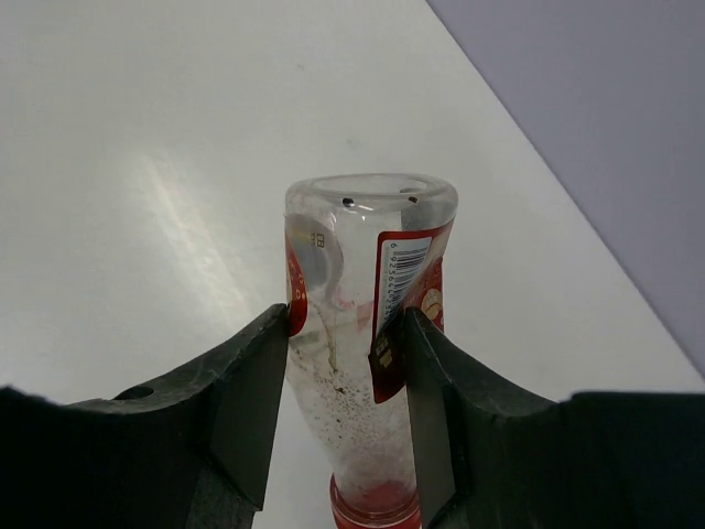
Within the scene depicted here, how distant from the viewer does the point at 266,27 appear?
0.381 meters

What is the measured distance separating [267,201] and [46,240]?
0.527ft

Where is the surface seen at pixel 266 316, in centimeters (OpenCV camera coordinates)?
(-2.9, 1.7, 13.2)

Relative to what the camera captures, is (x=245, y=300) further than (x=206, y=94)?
No

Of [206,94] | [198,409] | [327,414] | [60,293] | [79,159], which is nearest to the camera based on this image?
[198,409]

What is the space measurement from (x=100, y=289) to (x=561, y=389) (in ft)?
1.150

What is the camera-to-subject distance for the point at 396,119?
1.226 feet

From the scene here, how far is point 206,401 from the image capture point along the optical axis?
0.246ft

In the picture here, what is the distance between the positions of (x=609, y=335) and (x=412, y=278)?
294mm

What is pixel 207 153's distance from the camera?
344mm

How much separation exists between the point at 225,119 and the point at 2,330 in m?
0.219

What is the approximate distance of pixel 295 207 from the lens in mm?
127

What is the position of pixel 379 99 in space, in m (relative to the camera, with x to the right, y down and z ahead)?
(0.015, -0.141, 0.377)

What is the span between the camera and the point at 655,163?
303 mm

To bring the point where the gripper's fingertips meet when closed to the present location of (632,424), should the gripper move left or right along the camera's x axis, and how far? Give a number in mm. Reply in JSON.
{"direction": "right", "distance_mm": 26}

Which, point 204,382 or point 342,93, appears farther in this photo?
point 342,93

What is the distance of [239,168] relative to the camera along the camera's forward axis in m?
0.344

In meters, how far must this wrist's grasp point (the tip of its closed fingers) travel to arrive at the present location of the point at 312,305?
0.024

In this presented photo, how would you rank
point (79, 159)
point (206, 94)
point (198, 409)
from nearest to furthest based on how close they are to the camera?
point (198, 409) < point (79, 159) < point (206, 94)

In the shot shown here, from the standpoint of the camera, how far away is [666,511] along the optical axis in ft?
0.094

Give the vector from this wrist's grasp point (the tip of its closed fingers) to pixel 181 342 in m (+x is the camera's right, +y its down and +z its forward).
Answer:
(-0.122, 0.038, 0.156)

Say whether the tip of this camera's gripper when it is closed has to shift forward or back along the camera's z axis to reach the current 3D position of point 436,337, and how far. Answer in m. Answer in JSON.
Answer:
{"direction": "back", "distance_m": 0.038}

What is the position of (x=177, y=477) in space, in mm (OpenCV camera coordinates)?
(-27, 32, 64)

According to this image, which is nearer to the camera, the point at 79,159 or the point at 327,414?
the point at 327,414

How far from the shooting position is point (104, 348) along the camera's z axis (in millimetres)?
297

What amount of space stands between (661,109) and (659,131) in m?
0.015

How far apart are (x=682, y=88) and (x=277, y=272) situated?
0.293 metres
